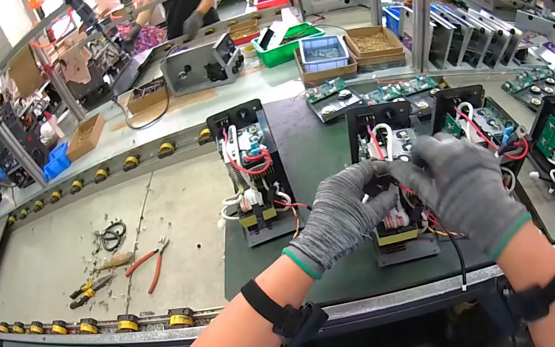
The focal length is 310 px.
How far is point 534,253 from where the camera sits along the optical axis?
20.1 cm

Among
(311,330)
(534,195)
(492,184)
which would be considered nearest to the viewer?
(492,184)

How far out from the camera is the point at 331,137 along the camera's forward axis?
704mm

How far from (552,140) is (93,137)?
149.9 centimetres

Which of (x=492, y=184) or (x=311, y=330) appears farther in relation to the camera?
(x=311, y=330)

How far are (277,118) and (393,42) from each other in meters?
0.480

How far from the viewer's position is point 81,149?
1129mm

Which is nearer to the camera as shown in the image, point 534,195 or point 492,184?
point 492,184

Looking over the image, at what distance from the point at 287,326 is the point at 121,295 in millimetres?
560

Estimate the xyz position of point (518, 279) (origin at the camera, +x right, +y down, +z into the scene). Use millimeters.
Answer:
(227, 93, 209)

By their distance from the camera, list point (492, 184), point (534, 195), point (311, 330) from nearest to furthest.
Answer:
point (492, 184) → point (311, 330) → point (534, 195)

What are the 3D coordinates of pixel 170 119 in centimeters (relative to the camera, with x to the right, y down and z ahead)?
(-36.9, -19.1, 99.3)

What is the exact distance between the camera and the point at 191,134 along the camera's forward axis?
0.951 meters

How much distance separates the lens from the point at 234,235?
1.926 feet

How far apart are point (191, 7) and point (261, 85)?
0.977 meters

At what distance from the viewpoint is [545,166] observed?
0.459m

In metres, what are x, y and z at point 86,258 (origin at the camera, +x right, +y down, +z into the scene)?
(-0.606, 0.229, 0.790)

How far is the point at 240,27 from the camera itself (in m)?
1.612

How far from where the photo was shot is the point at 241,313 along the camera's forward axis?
0.978 feet

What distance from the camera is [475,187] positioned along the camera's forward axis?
24.9 cm

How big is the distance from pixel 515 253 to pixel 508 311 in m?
0.076

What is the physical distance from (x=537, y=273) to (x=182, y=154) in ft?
3.034
